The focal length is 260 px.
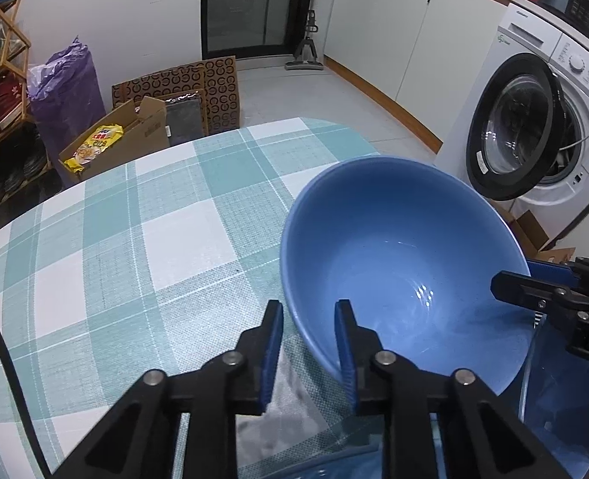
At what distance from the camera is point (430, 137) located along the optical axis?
3.575ft

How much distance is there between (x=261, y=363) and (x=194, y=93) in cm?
97.6

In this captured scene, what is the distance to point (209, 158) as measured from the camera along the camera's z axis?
0.920 feet

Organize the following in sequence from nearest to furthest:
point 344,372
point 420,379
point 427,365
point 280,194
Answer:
point 420,379 < point 344,372 < point 427,365 < point 280,194

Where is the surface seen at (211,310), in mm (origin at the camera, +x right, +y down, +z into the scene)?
(-63, 53, 188)

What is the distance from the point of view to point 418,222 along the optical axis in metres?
0.193

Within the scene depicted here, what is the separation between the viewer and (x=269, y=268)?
21.2cm

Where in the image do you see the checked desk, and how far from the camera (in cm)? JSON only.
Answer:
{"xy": [140, 233], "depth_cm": 21.8}

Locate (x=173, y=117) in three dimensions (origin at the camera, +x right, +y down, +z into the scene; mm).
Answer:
(-429, -424, 787)

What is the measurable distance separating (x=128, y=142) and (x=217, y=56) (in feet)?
3.844

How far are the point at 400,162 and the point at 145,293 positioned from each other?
8.79 inches

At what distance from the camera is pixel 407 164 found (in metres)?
0.176

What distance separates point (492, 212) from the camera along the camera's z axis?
0.508ft

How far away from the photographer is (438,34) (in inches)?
29.82

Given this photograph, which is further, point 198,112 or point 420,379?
point 198,112

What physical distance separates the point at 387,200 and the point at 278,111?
3.791 feet

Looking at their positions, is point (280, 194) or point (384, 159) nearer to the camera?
point (384, 159)

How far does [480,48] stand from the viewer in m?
0.620
